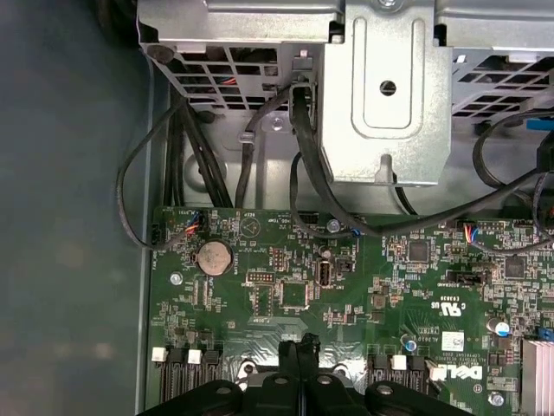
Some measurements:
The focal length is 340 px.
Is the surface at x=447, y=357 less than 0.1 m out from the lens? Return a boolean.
False

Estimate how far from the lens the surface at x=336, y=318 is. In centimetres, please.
20.8 cm.

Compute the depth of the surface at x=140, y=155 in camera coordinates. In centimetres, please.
19.4 cm.

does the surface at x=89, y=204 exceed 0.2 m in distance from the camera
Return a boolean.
False

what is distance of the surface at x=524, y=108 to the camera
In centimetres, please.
18.9 cm.

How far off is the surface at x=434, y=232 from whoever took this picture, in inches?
8.2 in.

